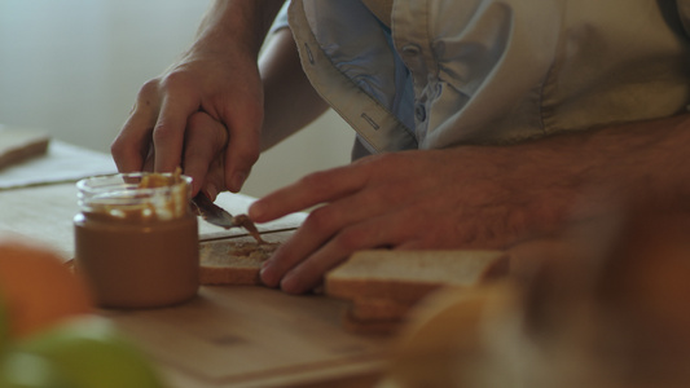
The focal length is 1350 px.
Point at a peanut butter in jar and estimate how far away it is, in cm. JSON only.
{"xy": [137, 239], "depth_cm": 86.5}
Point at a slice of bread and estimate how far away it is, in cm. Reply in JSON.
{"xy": [411, 273], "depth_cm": 81.1}
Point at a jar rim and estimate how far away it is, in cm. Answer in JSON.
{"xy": [127, 183], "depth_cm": 95.3}
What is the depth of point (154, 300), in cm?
87.2
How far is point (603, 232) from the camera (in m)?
0.696
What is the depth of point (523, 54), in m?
1.036
